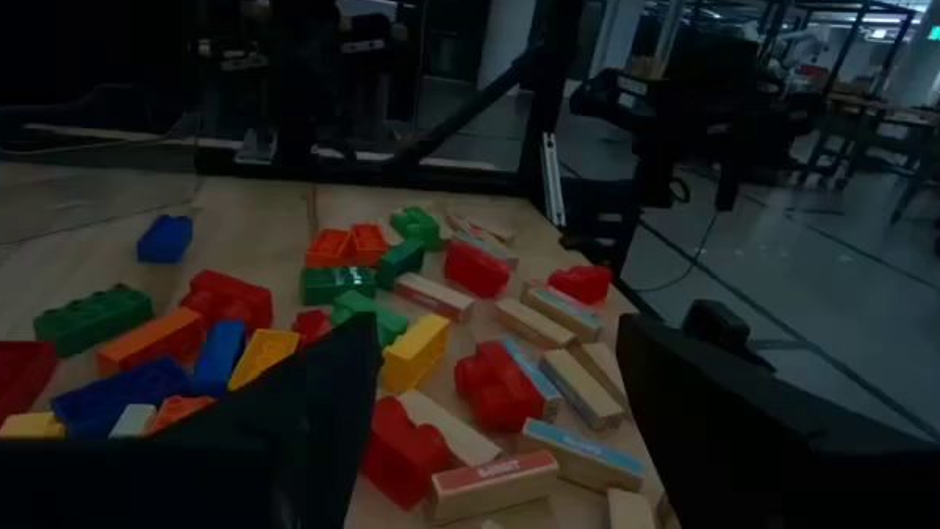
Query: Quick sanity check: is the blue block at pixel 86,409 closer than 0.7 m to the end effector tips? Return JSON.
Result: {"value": true}
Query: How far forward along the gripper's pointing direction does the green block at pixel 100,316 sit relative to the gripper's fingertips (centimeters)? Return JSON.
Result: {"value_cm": 22.6}
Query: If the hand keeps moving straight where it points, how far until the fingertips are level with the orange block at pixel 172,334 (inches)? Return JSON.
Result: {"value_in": 8.6}
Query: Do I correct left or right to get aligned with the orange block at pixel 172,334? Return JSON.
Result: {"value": "left"}
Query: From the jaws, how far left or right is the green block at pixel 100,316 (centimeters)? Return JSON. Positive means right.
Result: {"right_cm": -27.0}
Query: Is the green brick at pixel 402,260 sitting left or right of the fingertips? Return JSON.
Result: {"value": "left"}
